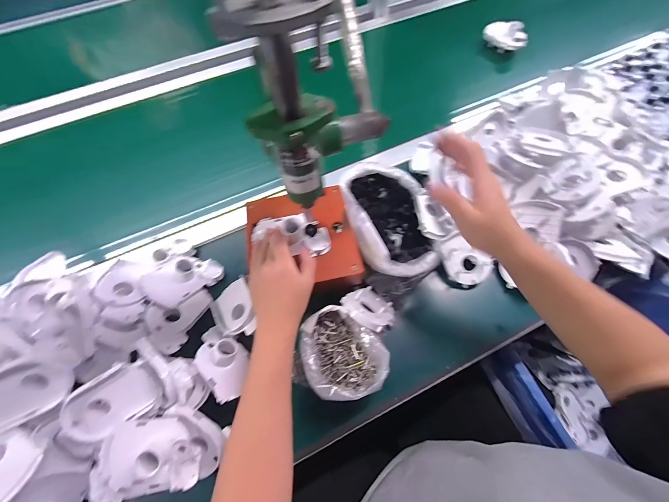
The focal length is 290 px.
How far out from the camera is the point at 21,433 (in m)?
0.321

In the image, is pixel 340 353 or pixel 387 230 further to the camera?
pixel 387 230

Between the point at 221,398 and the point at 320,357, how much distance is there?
126 mm

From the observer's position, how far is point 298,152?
25.4 cm

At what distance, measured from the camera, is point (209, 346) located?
1.272 ft

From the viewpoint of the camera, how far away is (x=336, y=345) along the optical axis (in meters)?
0.375

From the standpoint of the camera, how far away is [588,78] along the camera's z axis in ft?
1.890

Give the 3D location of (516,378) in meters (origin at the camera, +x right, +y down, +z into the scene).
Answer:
(0.335, 0.234, 0.535)

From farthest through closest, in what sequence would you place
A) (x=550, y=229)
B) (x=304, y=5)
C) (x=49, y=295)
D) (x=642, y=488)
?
(x=550, y=229), (x=49, y=295), (x=642, y=488), (x=304, y=5)

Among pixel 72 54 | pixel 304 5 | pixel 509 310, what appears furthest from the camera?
pixel 72 54

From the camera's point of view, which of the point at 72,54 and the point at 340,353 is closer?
the point at 340,353

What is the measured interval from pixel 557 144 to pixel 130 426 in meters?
0.673

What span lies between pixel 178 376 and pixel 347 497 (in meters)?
0.494

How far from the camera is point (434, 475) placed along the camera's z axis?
316 mm

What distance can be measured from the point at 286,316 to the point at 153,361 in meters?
0.160

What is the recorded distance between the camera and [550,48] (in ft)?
3.361

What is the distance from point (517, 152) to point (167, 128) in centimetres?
187.3

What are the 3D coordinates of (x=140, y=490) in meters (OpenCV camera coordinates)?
(-0.213, 0.263, 0.320)

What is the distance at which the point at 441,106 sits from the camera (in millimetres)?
1231

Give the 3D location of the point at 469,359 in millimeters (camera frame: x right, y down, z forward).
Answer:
(181, 146, 391)

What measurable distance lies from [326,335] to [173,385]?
0.184 metres

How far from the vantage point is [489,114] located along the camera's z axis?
0.503 metres

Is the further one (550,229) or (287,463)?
(550,229)
